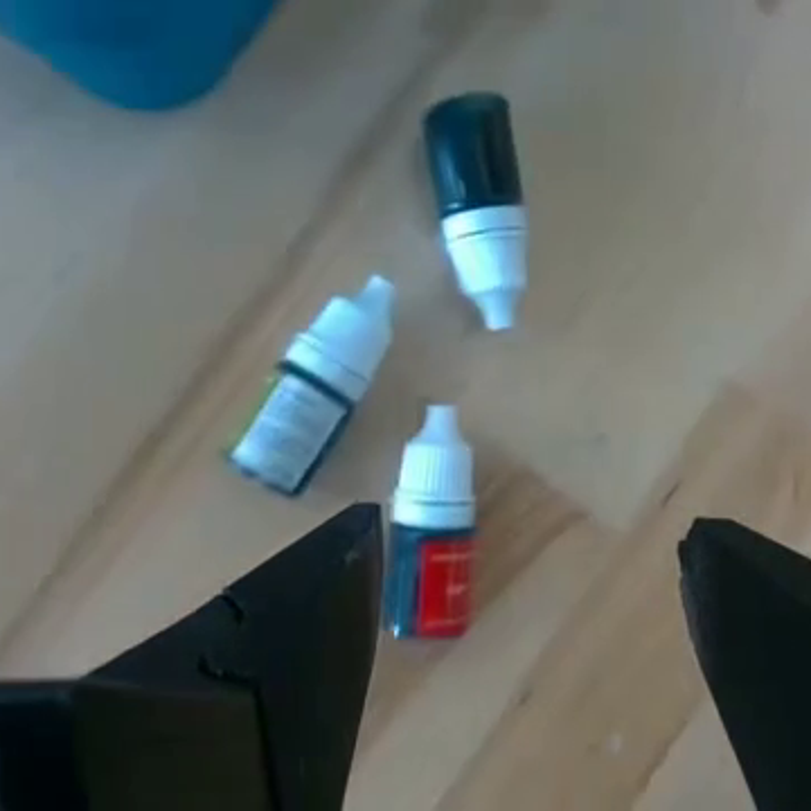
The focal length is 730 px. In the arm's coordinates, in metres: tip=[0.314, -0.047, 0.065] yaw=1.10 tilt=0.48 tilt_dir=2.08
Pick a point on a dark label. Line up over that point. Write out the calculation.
Dark label: pixel (474, 154)
Spot straight below the gripper: (457, 510)
Offset right in the image ≈ 0.003 m
Offset up in the image ≈ 0.078 m
Image right, in the arm's axes = (cos(yaw), sin(yaw)) = (cos(1.10), sin(1.10)) = (0.454, 0.891)
Image up, in the arm's axes = (-sin(yaw), cos(yaw)) = (-0.891, 0.454)
Move = offset right × image right + offset up × image up = 0.003 × (0.454, 0.891) + 0.078 × (-0.891, 0.454) = (-0.068, 0.038) m
New position = tip + move = (0.314, -0.047) + (-0.068, 0.038) = (0.246, -0.009) m
Length of the move = √((-0.068)² + 0.038²) = 0.078 m
Lined up before the move (within 0.02 m)? 0.078 ≥ 0.02, so no
